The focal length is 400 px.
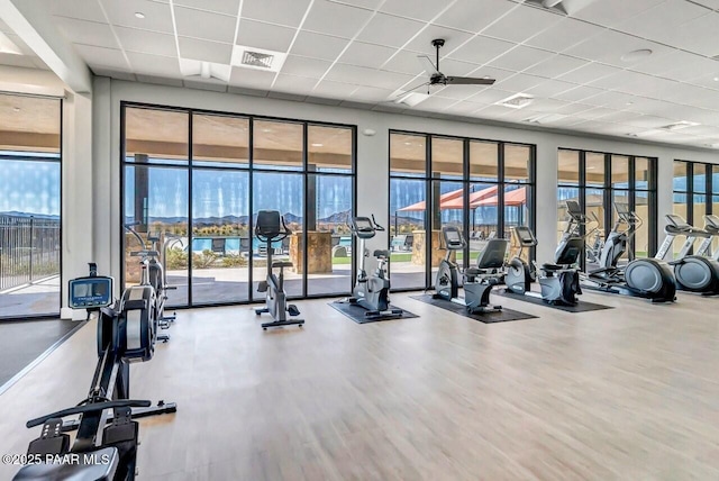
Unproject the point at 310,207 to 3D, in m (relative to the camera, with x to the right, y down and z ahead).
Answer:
(-0.93, -0.63, 7.64)

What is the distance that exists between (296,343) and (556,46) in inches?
195

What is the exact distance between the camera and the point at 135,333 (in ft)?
6.68

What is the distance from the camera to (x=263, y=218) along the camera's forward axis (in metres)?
5.74

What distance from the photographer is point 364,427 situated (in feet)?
8.89

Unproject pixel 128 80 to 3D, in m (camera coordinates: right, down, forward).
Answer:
(-3.61, -2.50, 6.24)

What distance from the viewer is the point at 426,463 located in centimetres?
229

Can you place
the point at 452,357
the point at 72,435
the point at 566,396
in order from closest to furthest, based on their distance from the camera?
the point at 72,435 → the point at 566,396 → the point at 452,357

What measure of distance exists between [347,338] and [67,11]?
4707 millimetres

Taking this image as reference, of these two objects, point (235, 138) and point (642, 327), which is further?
point (235, 138)

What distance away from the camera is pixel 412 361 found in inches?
159

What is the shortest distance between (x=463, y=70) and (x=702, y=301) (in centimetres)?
604

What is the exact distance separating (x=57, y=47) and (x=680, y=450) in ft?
22.3

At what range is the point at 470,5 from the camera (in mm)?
4156

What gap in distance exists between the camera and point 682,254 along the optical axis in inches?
337

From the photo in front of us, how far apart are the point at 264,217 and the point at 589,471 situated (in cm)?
470

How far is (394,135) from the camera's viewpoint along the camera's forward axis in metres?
8.36

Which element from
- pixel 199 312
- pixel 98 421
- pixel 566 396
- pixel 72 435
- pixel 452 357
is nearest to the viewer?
pixel 98 421

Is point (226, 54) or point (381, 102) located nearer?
point (226, 54)

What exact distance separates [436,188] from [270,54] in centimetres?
458

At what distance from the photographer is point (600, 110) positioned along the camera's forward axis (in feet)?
26.0

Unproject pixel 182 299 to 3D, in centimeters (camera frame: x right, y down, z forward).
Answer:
(-306, 102, 691)

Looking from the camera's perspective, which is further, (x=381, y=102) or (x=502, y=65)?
(x=381, y=102)
